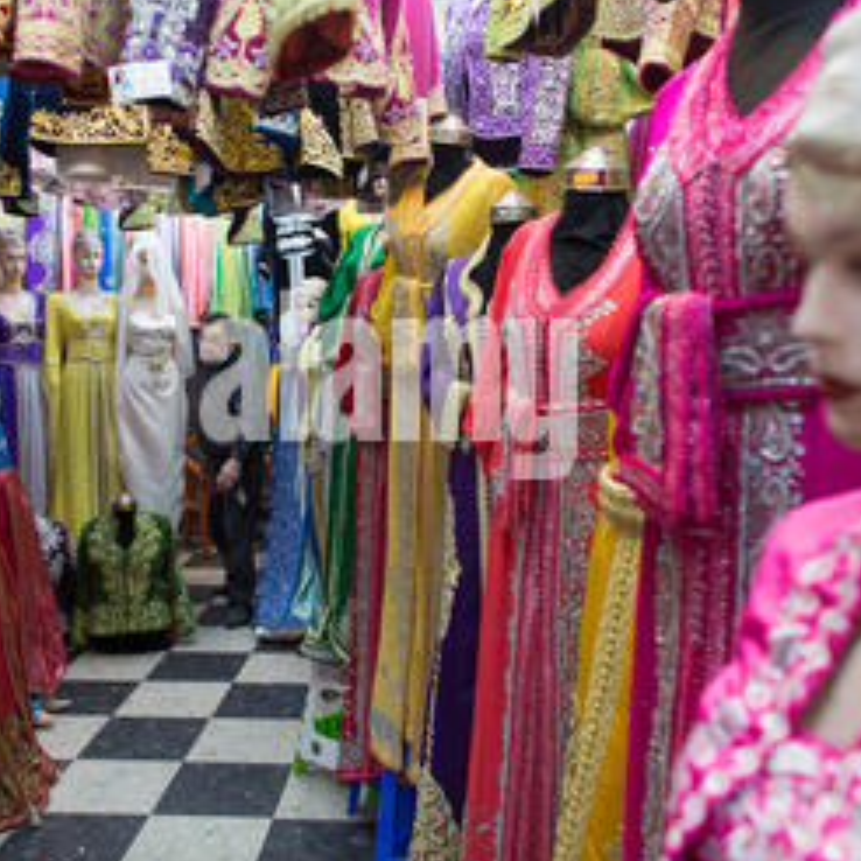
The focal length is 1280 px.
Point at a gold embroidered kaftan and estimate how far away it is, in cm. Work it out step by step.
Location: (414, 449)
Endpoints: (393, 764), (421, 176)
Span in pixels = √((421 − 393)² + (764 − 176)²) = 589 px
True span ≈ 123.0 cm
Distance from the camera = focal length × true span / span in pixels = 1280 × 123.0 / 589 = 267.3 cm
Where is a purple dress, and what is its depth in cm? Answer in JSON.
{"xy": [456, 600], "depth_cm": 229.4}
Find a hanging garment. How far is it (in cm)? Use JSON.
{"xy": [715, 414], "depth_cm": 136.0}
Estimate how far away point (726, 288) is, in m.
1.37
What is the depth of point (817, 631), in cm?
95.7
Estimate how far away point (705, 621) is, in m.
1.39
